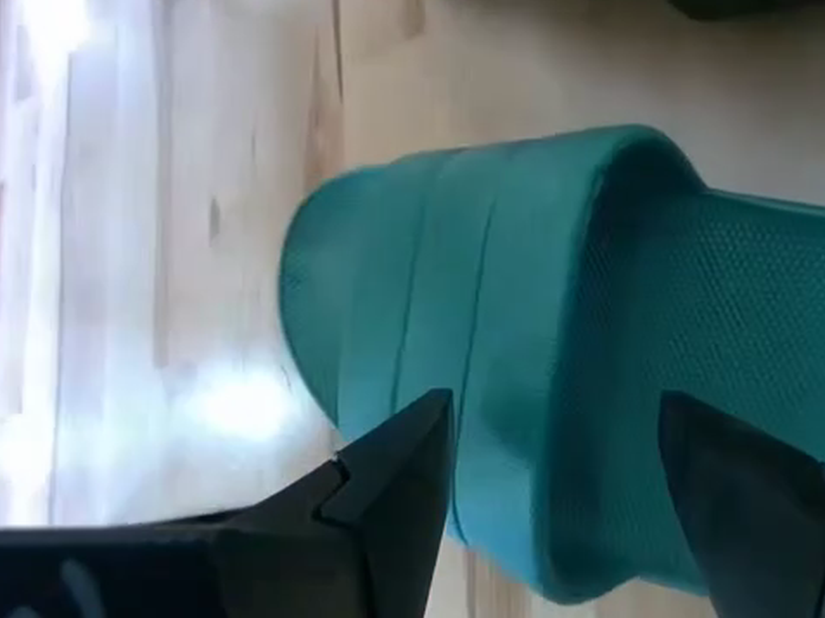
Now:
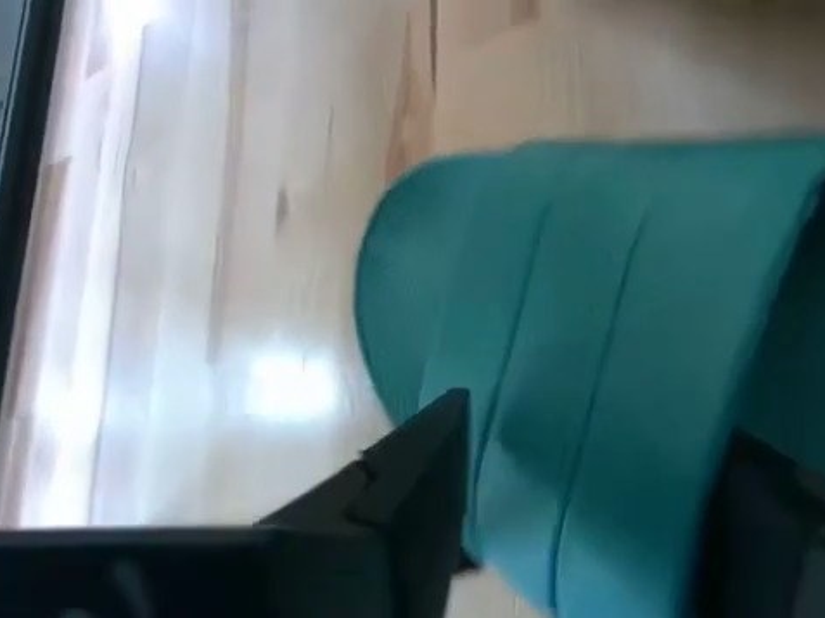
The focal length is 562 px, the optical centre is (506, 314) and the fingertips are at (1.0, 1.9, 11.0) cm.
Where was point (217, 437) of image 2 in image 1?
[169, 442]
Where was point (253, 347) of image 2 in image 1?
[196, 353]
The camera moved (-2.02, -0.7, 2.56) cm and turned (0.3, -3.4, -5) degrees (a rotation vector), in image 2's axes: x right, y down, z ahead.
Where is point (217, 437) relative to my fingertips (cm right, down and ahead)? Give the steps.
Same point in image 1: (169, 442)
Lens distortion: small
Without the rotation = (169, 442) rotated by (-0.3, 3.4, 5) degrees = (203, 413)
Parallax in y = 413 - 437 = -24 px
Pixels from centre = 413 - 314 = 99 px
Depth = (focal length * move down - pixels from centre * move ahead) / parallax = (562 * (-0.7) - 99 * 2.56) / (-24) = (-393.4 - 253.44) / (-24) = -646.84 / (-24) = 27.0 cm
Right of the camera ≈ -14.1 cm
Down from the camera ≈ 5.9 cm
Offset = (right, down, depth) - fingertips = (-14.1, 5.9, 27.0) - (1.0, 1.9, 11.0) = (-15.1, 4.0, 16.0) cm
Between the fingers? no
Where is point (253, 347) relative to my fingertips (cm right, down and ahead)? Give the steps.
Same point in image 1: (196, 353)
Lens distortion: small
Without the rotation = (196, 353) rotated by (-0.3, 3.4, 5) degrees = (236, 330)
Parallax in x = 236 - 253 = -17 px
Pixels from centre = 236 - 506 = -270 px
Depth = (focal length * move right - pixels from centre * move ahead) / parallax = (562 * (-2.02) - (-270) * 2.56) / (-17) = (-1135.24 - (-691.2)) / (-17) = -444.04 / (-17) = 26.1 cm
Right of the camera = (x - centre x) * depth / focal length = (253 - 506) * 26.1 / 562 = -11.7 cm
Down from the camera = (y - centre y) * depth / focal length = (347 - 314) * 26.1 / 562 = 1.5 cm
Offset = (right, down, depth) - fingertips = (-11.7, 1.5, 26.1) - (1.0, 1.9, 11.0) = (-12.7, -0.4, 15.1) cm
Between the fingers? no
